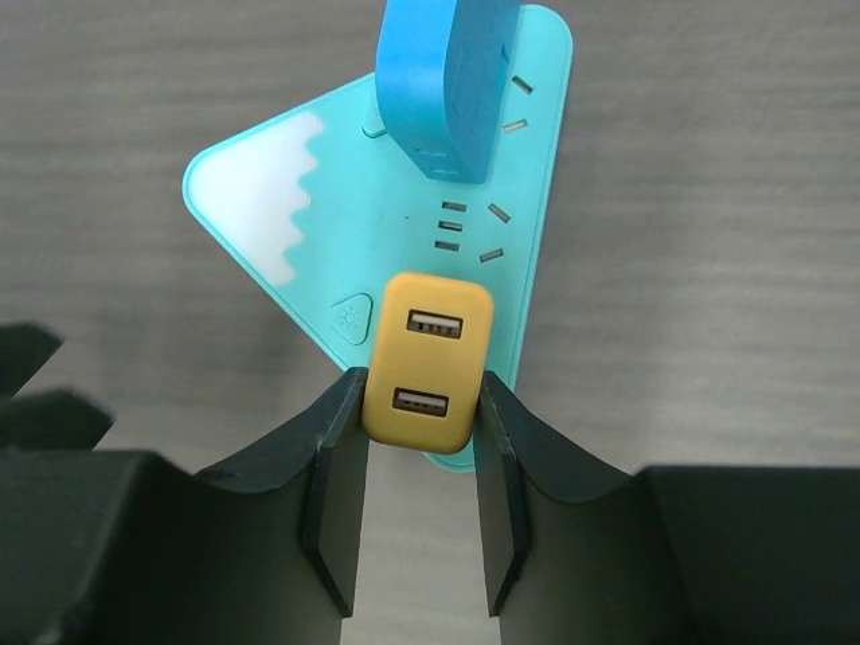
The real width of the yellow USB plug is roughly 2.6 cm.
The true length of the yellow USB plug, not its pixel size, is 4.1 cm.
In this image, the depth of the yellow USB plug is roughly 12.3 cm.
